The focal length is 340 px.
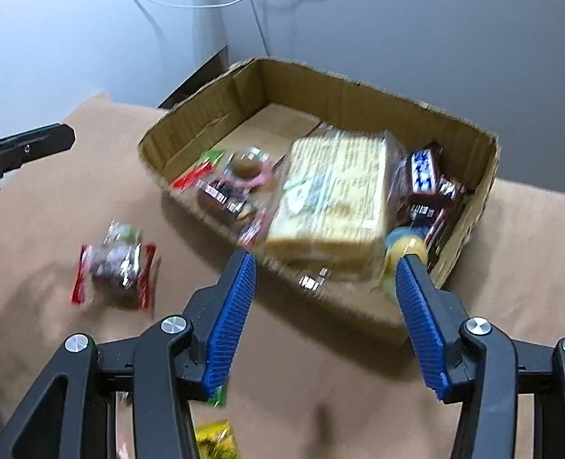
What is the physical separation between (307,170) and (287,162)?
0.024m

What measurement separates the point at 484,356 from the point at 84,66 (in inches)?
24.60

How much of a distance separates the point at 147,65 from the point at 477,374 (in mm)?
703

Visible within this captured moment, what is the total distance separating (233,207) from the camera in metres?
0.254

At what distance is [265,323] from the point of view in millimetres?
238

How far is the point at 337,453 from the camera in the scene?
0.179m

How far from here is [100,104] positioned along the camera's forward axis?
454 mm

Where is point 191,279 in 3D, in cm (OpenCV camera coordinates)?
(-7.3, 4.1, 26.7)

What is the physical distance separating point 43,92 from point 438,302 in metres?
0.578

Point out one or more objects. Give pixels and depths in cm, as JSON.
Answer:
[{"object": "red-ended wrapper", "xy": [117, 267], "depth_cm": 24.7}, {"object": "table cover", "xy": [558, 267], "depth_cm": 20.8}, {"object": "box", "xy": [332, 102], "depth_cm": 30.7}]

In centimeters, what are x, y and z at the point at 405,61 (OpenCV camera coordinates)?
(24.3, -33.1, 58.6)

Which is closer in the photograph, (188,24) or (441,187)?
(441,187)

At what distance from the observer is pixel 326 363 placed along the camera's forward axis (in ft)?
0.705

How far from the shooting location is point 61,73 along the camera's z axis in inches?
16.67

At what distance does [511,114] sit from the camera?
55.3 cm

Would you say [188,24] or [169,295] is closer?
[169,295]

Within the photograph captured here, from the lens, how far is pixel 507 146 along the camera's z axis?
616mm

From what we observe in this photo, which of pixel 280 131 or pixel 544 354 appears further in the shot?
pixel 280 131
